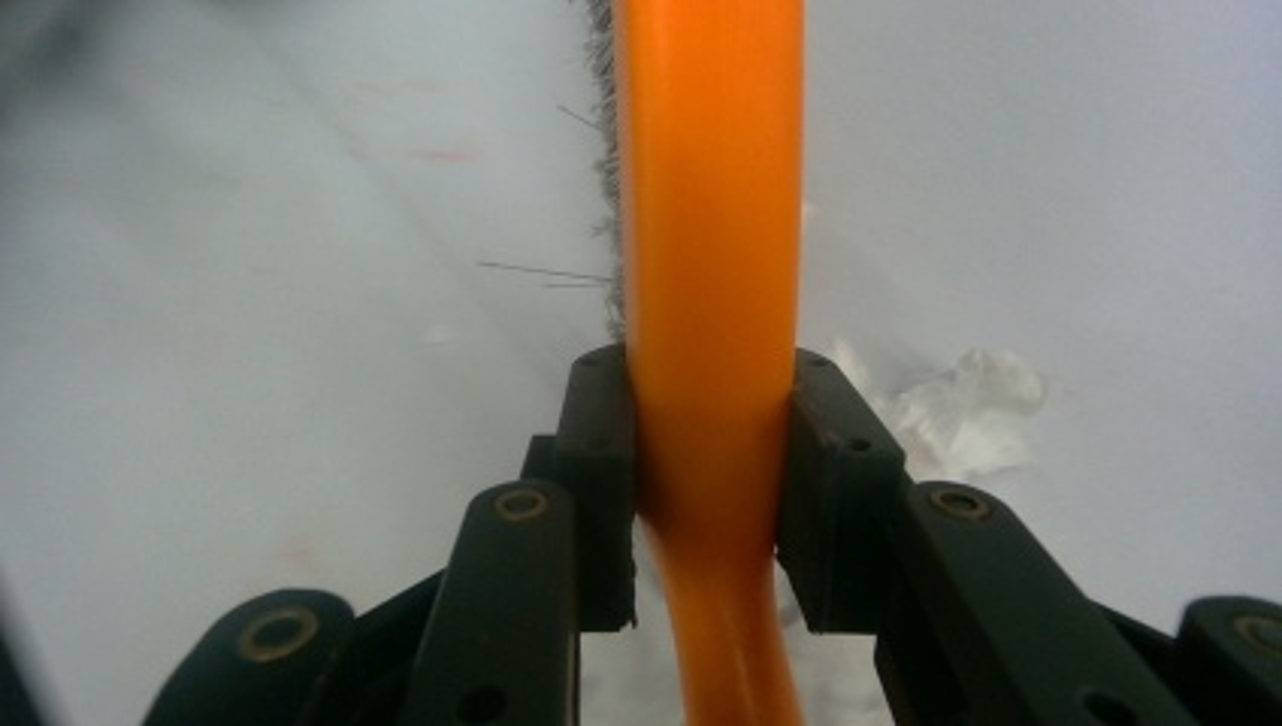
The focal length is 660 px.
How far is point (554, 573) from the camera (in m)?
0.061
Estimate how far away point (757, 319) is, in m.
0.084
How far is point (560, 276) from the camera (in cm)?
18.2
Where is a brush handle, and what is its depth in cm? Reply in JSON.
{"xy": [706, 52], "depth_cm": 7.6}
